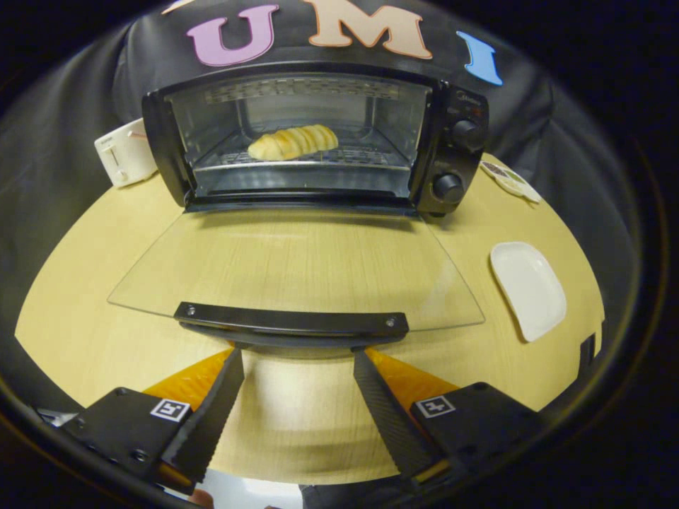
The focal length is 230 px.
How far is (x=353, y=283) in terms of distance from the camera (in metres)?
0.212

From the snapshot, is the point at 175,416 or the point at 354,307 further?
the point at 354,307

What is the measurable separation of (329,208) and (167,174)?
19.5 centimetres

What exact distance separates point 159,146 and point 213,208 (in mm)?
111

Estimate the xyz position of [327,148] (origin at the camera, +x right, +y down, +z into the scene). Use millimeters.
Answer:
(-9, -139, 238)

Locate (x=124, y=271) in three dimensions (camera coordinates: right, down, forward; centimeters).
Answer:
(-25.3, 2.1, 18.8)

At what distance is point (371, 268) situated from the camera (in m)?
0.227

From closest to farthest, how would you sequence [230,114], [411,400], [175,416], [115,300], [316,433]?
1. [175,416]
2. [411,400]
3. [316,433]
4. [115,300]
5. [230,114]

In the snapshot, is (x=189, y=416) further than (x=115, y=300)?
No

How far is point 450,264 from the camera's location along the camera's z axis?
242 mm

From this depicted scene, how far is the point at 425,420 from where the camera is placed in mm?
57

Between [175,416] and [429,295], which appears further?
[429,295]

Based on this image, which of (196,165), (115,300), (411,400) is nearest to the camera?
(411,400)

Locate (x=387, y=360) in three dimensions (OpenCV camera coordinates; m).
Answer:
(0.031, 0.072, 0.124)

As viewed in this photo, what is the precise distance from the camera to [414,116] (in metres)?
0.205

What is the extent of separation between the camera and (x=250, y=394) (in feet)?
0.431

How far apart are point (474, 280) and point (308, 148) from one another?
9.68 inches

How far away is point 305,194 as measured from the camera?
24.8cm

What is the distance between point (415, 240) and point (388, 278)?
2.95 inches

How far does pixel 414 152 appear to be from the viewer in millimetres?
223

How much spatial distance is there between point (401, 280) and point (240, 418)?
0.197 m

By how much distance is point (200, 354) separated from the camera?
0.146m

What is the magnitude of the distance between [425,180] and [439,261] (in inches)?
4.04
